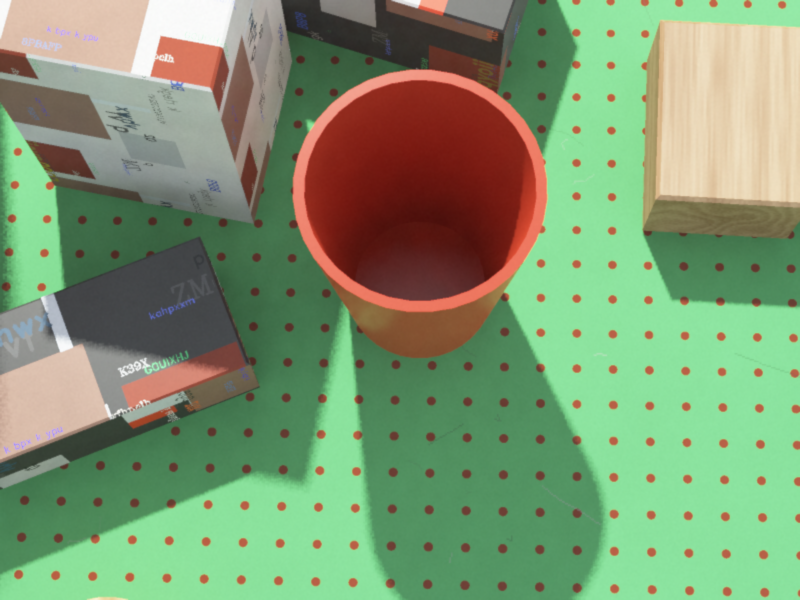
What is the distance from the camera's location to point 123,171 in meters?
0.54

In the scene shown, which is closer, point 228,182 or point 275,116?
point 228,182

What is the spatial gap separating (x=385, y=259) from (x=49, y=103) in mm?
128

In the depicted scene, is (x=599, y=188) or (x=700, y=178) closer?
(x=700, y=178)

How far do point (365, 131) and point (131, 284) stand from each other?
0.09m

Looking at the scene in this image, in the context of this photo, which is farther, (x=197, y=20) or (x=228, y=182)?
(x=228, y=182)

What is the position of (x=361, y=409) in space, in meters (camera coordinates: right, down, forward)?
(-0.013, 0.036, 0.556)

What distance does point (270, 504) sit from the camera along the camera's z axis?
54.8cm

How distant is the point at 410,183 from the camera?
53.8 centimetres

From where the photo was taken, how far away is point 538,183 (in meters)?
0.47

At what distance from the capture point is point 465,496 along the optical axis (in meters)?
0.55

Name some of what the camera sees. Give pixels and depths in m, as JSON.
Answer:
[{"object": "cup", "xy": [420, 205], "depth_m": 0.555}]

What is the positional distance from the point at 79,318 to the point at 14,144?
0.279 feet

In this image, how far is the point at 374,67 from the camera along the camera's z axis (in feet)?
1.92

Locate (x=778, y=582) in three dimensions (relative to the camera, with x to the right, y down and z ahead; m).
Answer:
(0.120, 0.089, 0.540)

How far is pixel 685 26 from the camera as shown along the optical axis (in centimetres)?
54.9

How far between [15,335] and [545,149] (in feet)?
0.61

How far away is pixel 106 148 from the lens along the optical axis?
0.52m
